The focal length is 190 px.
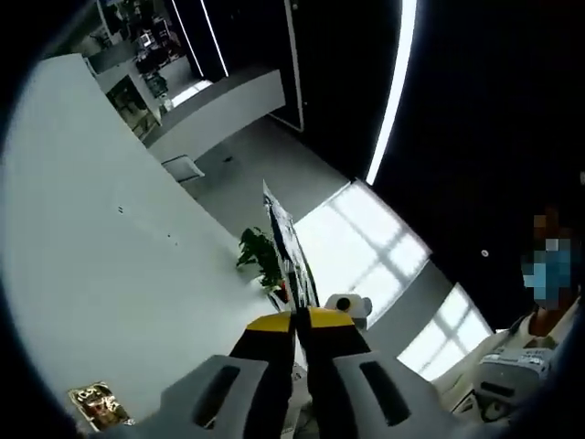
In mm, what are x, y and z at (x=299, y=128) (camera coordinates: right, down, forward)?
(49, -1730, 3418)

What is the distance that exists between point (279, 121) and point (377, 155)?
7.802 ft

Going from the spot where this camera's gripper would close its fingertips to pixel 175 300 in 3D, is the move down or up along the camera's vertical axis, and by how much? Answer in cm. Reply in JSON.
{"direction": "down", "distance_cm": 12.1}

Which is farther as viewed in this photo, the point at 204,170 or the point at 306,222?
the point at 204,170

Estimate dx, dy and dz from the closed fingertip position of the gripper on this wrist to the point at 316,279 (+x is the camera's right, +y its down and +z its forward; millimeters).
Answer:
(270, 758, 2379)

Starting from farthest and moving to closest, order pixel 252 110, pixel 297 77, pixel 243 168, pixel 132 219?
pixel 243 168, pixel 252 110, pixel 297 77, pixel 132 219

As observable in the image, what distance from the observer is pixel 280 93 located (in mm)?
2721

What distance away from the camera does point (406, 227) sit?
8.795 feet

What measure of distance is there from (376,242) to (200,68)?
6257 mm

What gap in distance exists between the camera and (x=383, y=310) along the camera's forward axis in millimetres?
2247

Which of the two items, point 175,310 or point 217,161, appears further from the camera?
point 217,161

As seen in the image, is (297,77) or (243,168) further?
(243,168)

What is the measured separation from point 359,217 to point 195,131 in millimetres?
2728

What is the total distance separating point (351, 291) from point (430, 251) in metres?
1.437

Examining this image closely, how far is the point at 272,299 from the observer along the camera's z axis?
1238mm

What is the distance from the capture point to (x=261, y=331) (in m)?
0.079

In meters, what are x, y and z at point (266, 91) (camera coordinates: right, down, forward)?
(-0.472, -1.991, 2.510)

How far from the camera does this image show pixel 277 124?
140.72 inches

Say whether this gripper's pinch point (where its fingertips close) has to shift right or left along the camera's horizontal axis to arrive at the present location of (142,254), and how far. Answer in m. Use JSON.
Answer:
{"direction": "left", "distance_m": 0.324}

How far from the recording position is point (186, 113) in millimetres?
2038

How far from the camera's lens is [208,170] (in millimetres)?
3153

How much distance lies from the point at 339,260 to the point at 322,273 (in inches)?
11.77

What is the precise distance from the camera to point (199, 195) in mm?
2978

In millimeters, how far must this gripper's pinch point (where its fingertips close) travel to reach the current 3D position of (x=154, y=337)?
261

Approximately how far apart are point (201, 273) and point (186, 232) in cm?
20.8

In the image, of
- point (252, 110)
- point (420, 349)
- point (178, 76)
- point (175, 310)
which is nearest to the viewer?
point (175, 310)

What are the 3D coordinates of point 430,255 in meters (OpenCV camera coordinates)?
(2.068, 0.562, 2.424)
